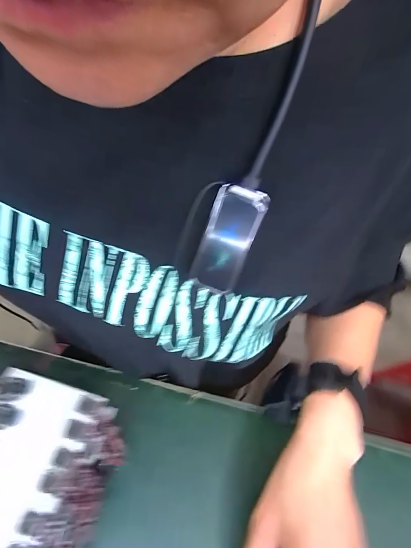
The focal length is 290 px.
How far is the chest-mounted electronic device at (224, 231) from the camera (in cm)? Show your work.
Edges: (246, 187), (206, 288)
Physical size ≈ 6.4 cm
Size in the image = √((246 - 206)² + (288 - 187)²) = 109 px
Depth = focal length · physical size / size in the image = 290 · 6.4 / 109 = 17.0 cm
